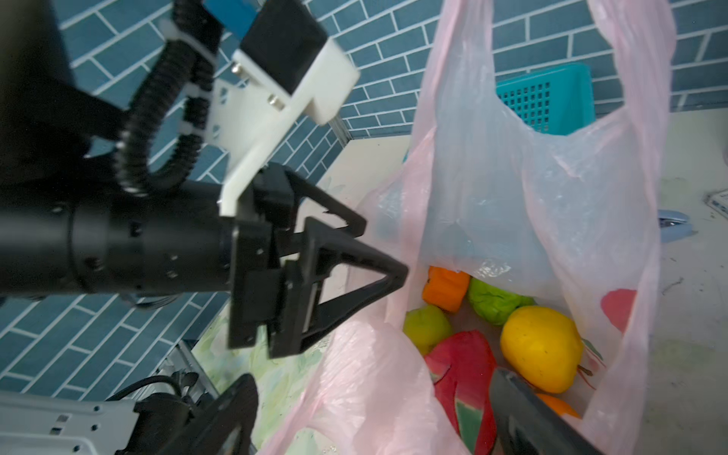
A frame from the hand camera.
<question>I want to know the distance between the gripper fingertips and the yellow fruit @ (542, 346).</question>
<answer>218mm.</answer>
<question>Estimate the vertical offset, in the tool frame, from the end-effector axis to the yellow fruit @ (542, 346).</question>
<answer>Down 102mm.</answer>
